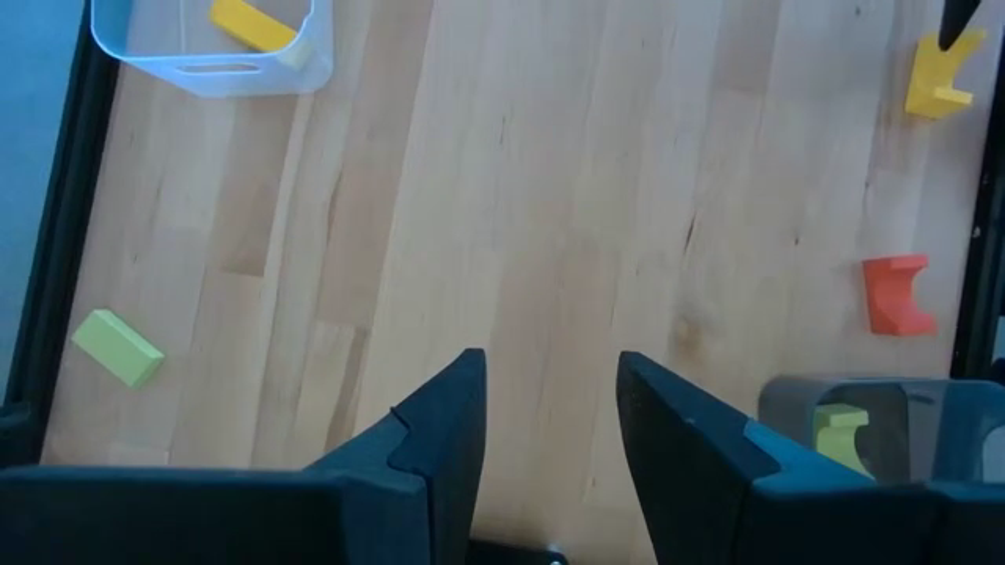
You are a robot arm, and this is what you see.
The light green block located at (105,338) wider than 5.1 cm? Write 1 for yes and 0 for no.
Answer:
0
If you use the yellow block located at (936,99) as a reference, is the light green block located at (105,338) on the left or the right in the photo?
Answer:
left
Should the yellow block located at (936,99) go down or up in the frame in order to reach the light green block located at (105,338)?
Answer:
down
